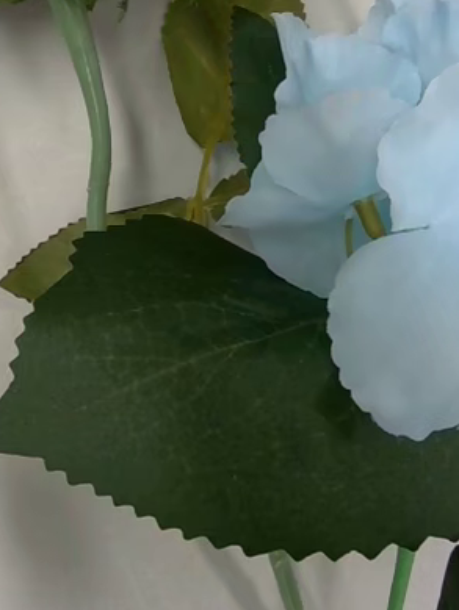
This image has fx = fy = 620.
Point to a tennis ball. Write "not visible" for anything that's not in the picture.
not visible

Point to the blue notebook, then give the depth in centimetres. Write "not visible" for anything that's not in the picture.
not visible

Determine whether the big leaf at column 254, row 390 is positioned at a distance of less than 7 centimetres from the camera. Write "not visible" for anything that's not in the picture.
nope

